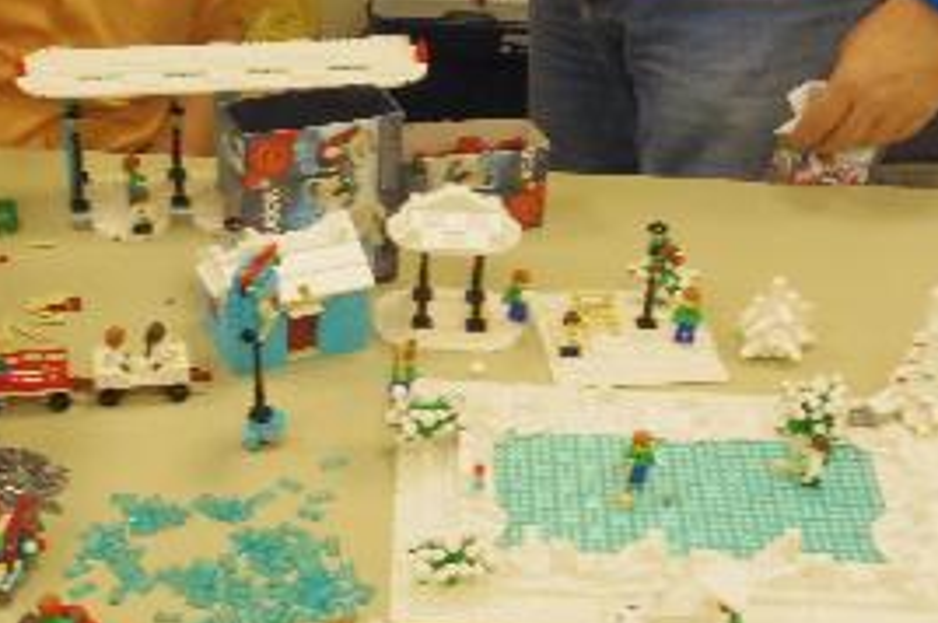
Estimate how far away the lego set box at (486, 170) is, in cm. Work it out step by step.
Endpoints: (403, 170), (549, 170)
Real size ≈ 11.9 cm
Apparent size = 549 - 403 = 146 px
Focal length ≈ 1640 px
Distance from the camera = focal length · real size / apparent size = 1640 · 11.9 / 146 = 133.7 cm
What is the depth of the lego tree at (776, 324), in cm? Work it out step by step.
Endpoints: (776, 275), (776, 359)
Real size ≈ 6.3 cm
Apparent size = 359 - 275 = 84 px
Distance from the camera = focal length · real size / apparent size = 1640 · 6.3 / 84 = 123.0 cm
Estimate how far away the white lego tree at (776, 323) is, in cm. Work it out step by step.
Endpoints: (776, 275), (776, 359)
Real size ≈ 6.3 cm
Apparent size = 359 - 275 = 84 px
Distance from the camera = focal length · real size / apparent size = 1640 · 6.3 / 84 = 123.0 cm
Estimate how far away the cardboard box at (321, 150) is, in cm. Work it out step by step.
Endpoints: (216, 158), (402, 158)
Real size ≈ 14.0 cm
Apparent size = 402 - 216 = 186 px
Distance from the camera = focal length · real size / apparent size = 1640 · 14.0 / 186 = 123.4 cm
